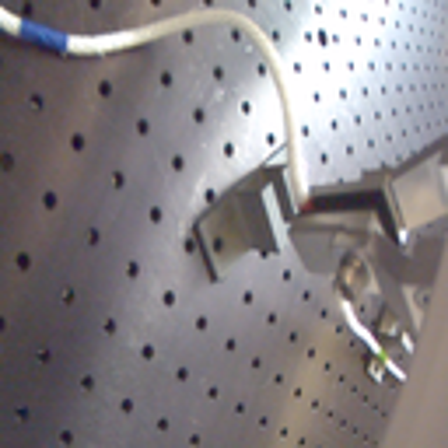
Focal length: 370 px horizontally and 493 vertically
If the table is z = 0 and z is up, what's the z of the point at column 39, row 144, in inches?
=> Roughly 0.0 in
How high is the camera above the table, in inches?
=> Roughly 6.9 in
